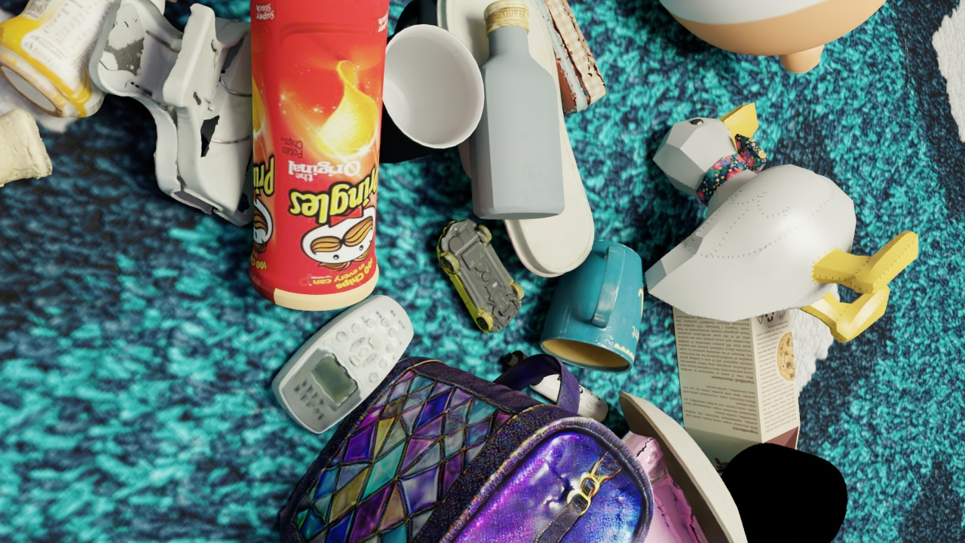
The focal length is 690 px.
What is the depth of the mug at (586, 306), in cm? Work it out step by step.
Opposite edges: (596, 241), (596, 370)
True size ≈ 11.5 cm
Apparent size = 370 - 241 = 129 px
Depth = focal length · true size / apparent size = 690 · 11.5 / 129 = 61.5 cm
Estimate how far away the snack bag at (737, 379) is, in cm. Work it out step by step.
Opposite edges: (719, 320), (719, 469)
True size ≈ 15.9 cm
Apparent size = 469 - 320 = 149 px
Depth = focal length · true size / apparent size = 690 · 15.9 / 149 = 73.6 cm
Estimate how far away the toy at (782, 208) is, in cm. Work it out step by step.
Opposite edges: (658, 261), (915, 259)
True size ≈ 24.2 cm
Apparent size = √((915 - 658)² + (261 - 259)²) = 257 px
Depth = focal length · true size / apparent size = 690 · 24.2 / 257 = 65.0 cm
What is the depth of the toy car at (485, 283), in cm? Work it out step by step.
Opposite edges: (449, 222), (509, 322)
True size ≈ 9.8 cm
Apparent size = √((509 - 449)² + (322 - 222)²) = 117 px
Depth = focal length · true size / apparent size = 690 · 9.8 / 117 = 57.8 cm
